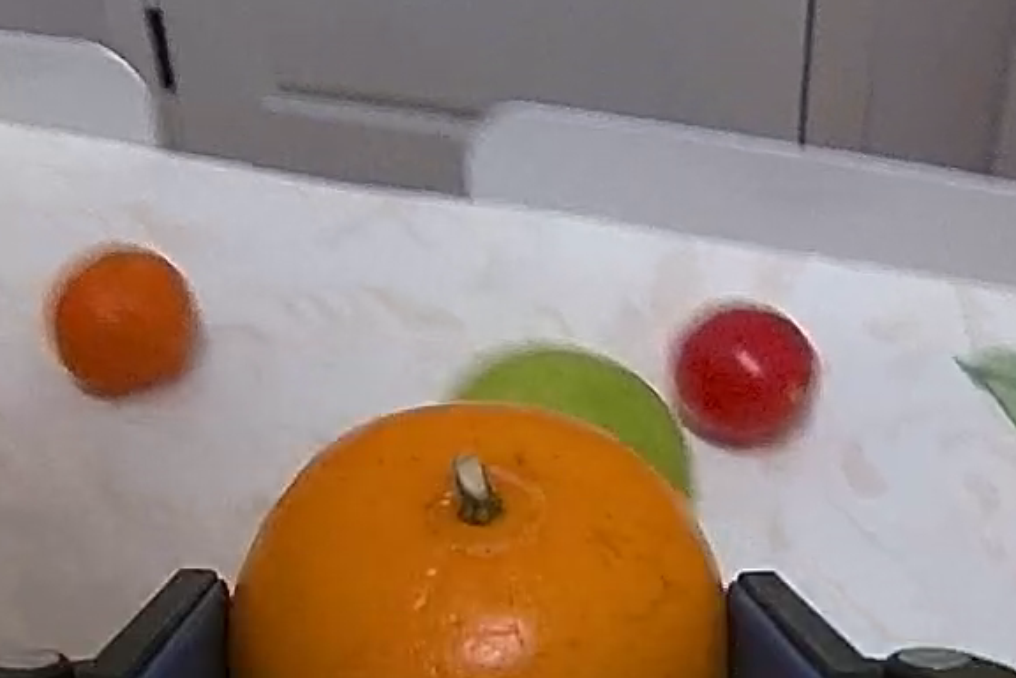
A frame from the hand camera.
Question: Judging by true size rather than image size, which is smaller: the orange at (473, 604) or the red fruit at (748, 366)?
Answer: The red fruit.

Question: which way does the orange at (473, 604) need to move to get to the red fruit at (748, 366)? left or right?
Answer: Right.

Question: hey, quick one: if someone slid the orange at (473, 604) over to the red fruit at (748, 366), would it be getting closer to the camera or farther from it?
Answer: Farther.

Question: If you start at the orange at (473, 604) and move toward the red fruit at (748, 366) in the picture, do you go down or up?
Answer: Up.

